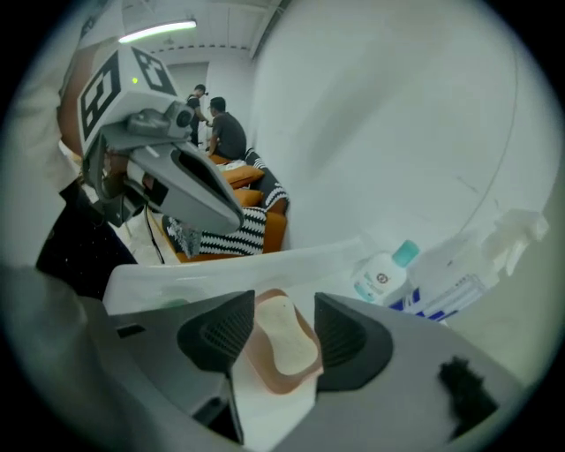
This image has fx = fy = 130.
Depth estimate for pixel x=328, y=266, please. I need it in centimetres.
Roughly 23.6 centimeters
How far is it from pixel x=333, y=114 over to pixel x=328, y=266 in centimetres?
Roughly 47.7 centimeters
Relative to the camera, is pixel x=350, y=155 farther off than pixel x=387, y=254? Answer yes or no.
Yes
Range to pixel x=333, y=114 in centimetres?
Roughly 35.1 centimeters
